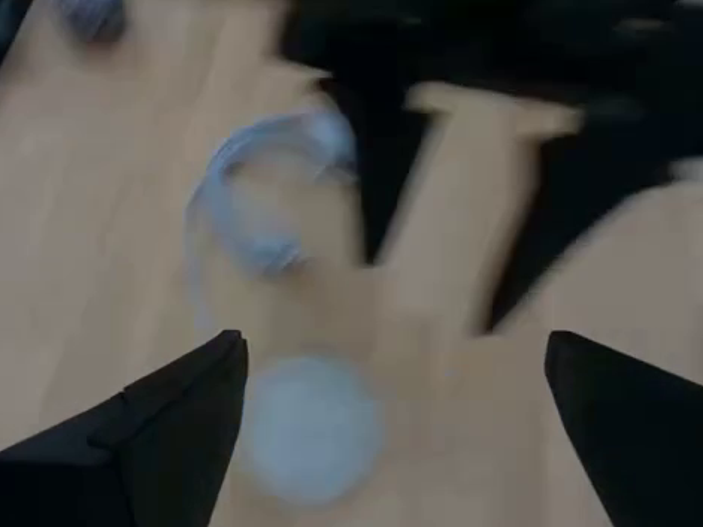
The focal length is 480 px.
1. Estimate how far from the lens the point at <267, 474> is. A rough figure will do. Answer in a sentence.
The point at <267, 474> lies at roughly 315 millimeters from the camera.
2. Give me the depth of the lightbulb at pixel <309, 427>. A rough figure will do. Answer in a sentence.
The camera sees the lightbulb at pixel <309, 427> at a depth of 328 millimeters.
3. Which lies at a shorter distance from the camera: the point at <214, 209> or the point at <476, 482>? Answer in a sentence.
In the depth comparison of the point at <214, 209> and the point at <476, 482>, the closer one is the point at <476, 482>.
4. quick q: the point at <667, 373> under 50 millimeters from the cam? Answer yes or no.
no
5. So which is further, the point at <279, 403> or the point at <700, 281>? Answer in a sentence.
Of the two, the point at <279, 403> and the point at <700, 281>, the farther is the point at <700, 281>.
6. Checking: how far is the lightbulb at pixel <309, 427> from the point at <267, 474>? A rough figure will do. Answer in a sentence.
In the real scene, the lightbulb at pixel <309, 427> and the point at <267, 474> are separated by 39 millimeters, point to point.
